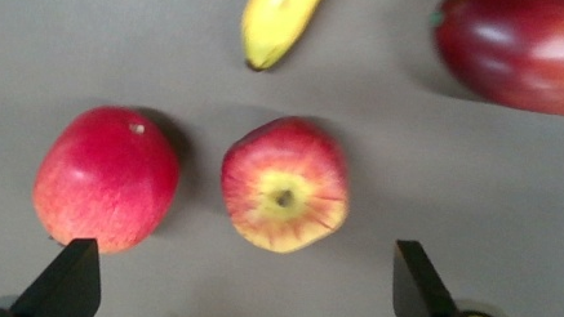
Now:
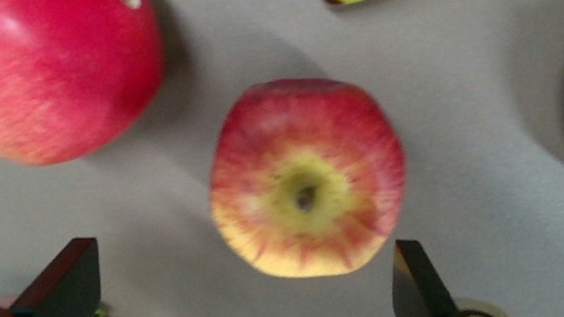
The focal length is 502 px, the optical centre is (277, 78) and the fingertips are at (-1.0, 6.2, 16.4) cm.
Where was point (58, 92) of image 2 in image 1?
[120, 200]
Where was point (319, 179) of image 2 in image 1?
[285, 184]
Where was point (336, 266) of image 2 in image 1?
[318, 229]
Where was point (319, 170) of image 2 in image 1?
[283, 179]
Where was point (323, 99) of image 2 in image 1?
[265, 137]
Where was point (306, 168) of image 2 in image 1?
[276, 181]
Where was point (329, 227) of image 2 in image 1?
[303, 208]
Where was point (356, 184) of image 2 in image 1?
[308, 177]
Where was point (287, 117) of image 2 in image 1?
[249, 157]
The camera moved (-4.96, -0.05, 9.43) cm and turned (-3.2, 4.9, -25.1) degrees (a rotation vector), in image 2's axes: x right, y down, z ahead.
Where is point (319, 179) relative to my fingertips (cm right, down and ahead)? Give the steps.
Same point in image 1: (285, 184)
Lens distortion: small
Corrected for the turn = (285, 184) rotated by (3.2, -4.9, 25.1) degrees = (204, 141)
Shift in x = 204 - 319 = -115 px
Pixels from centre = 204 - 277 = -73 px
Depth = (focal length * move right - pixels from centre * move ahead) / shift = (502 * (-4.96) - (-73) * 9.43) / (-115) = (-2489.92 - (-688.39)) / (-115) = -1801.53 / (-115) = 15.7 cm
Right of the camera = (x - centre x) * depth / focal length = (319 - 277) * 15.7 / 502 = 1.3 cm
Down from the camera = (y - centre y) * depth / focal length = (179 - 78) * 15.7 / 502 = 3.2 cm
Offset = (right, down, depth) - fingertips = (1.3, 3.2, 15.7) - (-1.0, 6.2, 16.4) = (2.3, -3.0, -0.7) cm
Would the fingertips close on that exact spot? no
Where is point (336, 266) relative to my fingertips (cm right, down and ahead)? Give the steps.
Same point in image 1: (318, 229)
Lens distortion: small
Corrected for the turn = (318, 229) rotated by (3.2, -4.9, 25.1) degrees = (215, 194)
Shift in x = 215 - 336 = -121 px
Pixels from centre = 215 - 277 = -62 px
Depth = (focal length * move right - pixels from centre * move ahead) / shift = (502 * (-4.96) - (-62) * 9.43) / (-121) = (-2489.92 - (-584.66)) / (-121) = -1905.26 / (-121) = 15.7 cm
Right of the camera = (x - centre x) * depth / focal length = (336 - 277) * 15.7 / 502 = 1.8 cm
Down from the camera = (y - centre y) * depth / focal length = (266 - 78) * 15.7 / 502 = 5.9 cm
Offset = (right, down, depth) - fingertips = (1.8, 5.9, 15.7) - (-1.0, 6.2, 16.4) = (2.8, -0.3, -0.7) cm
Would the fingertips close on that exact spot? maybe
